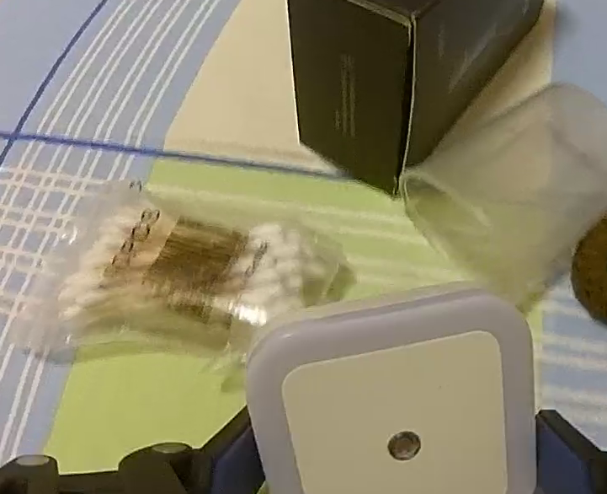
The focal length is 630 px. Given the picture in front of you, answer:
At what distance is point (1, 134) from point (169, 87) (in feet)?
0.258

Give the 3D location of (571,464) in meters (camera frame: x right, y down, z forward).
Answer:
(0.052, 0.043, 0.111)

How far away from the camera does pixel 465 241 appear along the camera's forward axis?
204 millimetres

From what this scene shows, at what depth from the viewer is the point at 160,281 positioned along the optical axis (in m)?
0.182

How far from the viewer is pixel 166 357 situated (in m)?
0.194

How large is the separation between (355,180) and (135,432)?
0.114m

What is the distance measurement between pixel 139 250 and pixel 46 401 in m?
0.058

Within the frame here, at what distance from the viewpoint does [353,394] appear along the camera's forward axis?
0.421ft

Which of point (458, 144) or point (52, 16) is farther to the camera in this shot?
point (52, 16)

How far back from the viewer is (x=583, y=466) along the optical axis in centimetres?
10.5

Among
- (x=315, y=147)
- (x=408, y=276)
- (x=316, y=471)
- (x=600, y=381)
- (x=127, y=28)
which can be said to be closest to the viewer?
(x=316, y=471)

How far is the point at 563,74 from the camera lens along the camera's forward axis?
246 mm

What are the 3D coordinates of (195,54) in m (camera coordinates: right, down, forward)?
(-0.049, -0.083, 0.265)

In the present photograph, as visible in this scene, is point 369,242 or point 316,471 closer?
point 316,471

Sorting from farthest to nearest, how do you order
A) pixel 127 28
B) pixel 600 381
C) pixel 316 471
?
pixel 127 28 > pixel 600 381 > pixel 316 471

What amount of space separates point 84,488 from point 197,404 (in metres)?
0.096

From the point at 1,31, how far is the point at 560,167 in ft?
0.908

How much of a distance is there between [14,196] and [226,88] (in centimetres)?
9.7

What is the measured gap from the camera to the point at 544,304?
0.634 feet

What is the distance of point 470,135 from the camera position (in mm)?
211

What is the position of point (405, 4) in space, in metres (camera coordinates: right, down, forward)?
(0.025, -0.064, 0.155)

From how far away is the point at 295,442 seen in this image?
0.413ft

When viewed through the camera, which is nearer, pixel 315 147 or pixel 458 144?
pixel 458 144
